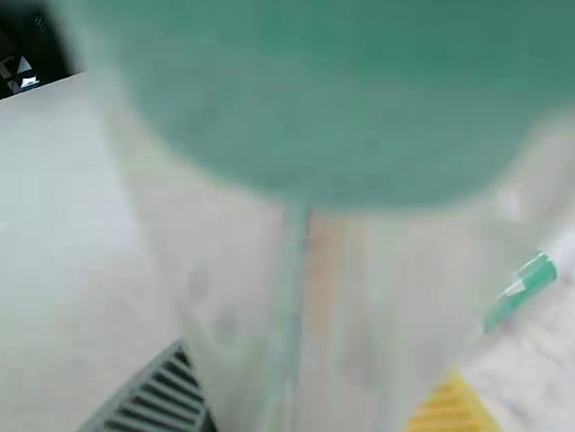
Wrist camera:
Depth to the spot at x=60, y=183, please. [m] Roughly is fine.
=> 0.31 metres
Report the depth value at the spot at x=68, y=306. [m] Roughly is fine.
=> 0.25 metres
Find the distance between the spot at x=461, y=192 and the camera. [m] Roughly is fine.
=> 0.19 metres
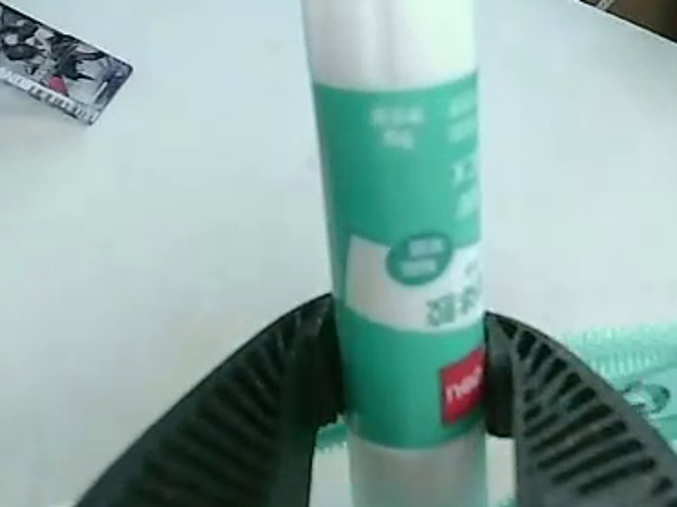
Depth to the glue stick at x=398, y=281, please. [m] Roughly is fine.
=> 0.12 metres
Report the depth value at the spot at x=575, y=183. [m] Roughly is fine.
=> 0.40 metres
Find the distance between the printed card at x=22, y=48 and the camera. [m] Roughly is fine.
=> 0.47 metres
